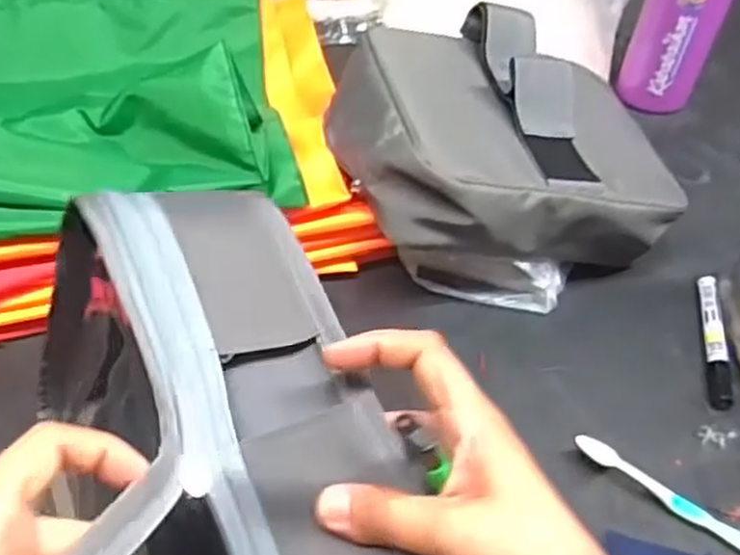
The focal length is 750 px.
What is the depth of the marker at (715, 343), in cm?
61.2
